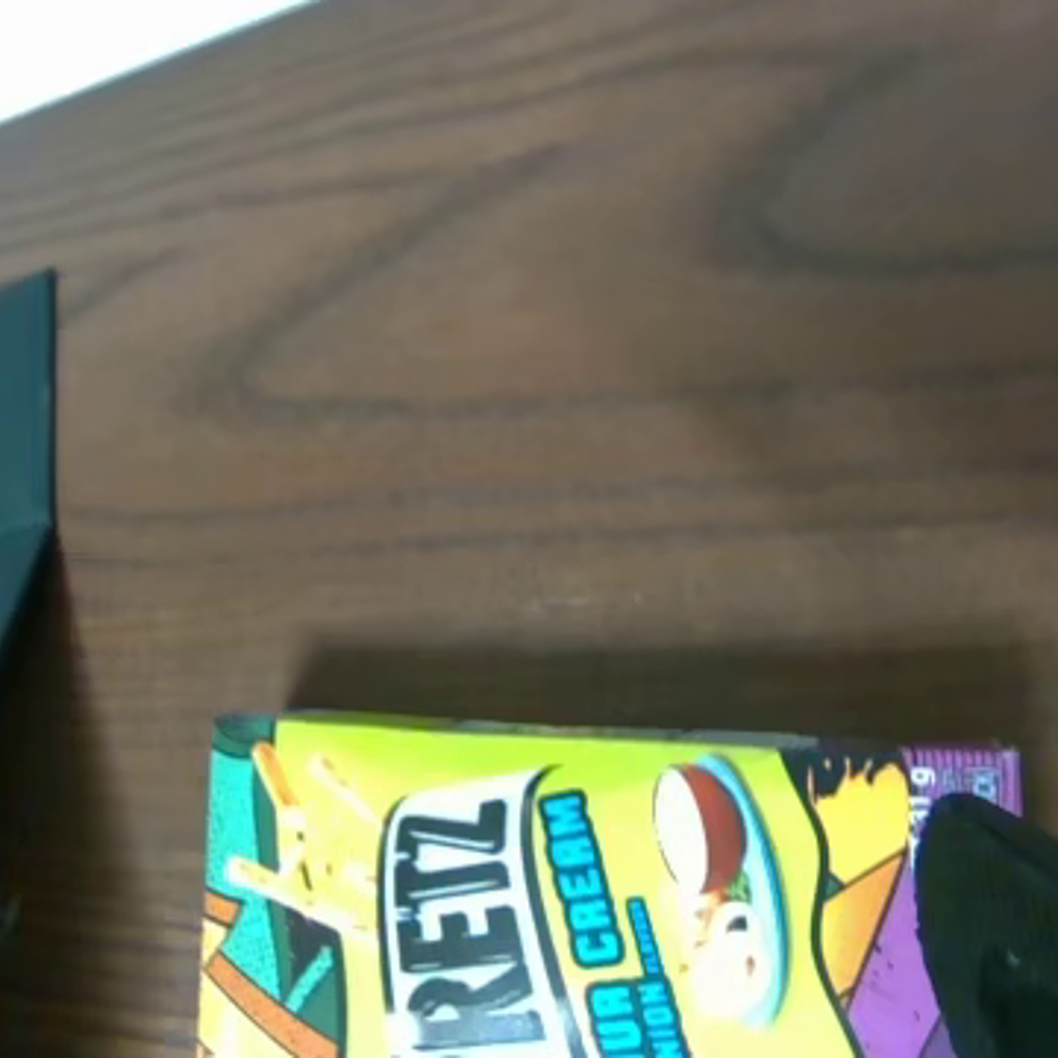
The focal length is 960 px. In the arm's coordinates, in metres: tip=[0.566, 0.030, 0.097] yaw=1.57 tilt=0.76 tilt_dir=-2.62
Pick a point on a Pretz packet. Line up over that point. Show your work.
Pretz packet: at (501, 891)
Where the gripper would land: (627, 815)
Error right in the image ≈ -0.023 m
Error up in the image ≈ -0.014 m
Image right, in the arm's axes = (cos(yaw), sin(yaw)) = (cos(1.57), sin(1.57)) = (0.001, 1.000)
Image up, in the arm's axes = (-sin(yaw), cos(yaw)) = (-1.000, 0.001)
Move = error right × image right + error up × image up = -0.023 × (0.001, 1.000) + (-0.014) × (-1.000, 0.001) = (0.014, -0.023) m
New position = tip + move = (0.566, 0.030) + (0.014, -0.023) = (0.580, 0.007) m
Distance to move = √(0.014² + (-0.023)²) = 0.027 m
Lined up already (within 0.02 m)? 0.027 ≥ 0.02, so no
